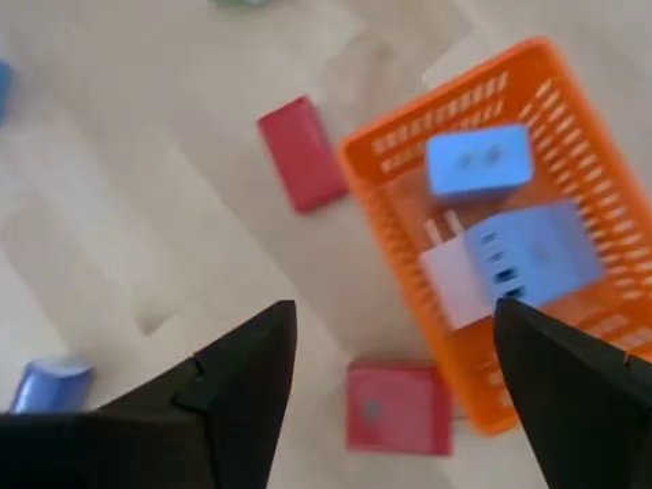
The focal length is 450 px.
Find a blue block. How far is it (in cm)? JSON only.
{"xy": [478, 162], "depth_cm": 20.1}
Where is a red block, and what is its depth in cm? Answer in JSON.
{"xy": [396, 408], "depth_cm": 22.8}
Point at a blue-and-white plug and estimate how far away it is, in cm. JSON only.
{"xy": [511, 267], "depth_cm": 20.8}
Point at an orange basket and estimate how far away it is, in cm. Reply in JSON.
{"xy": [555, 154], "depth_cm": 23.4}
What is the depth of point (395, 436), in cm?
22.7
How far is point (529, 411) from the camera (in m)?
0.09
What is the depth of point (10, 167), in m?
0.31
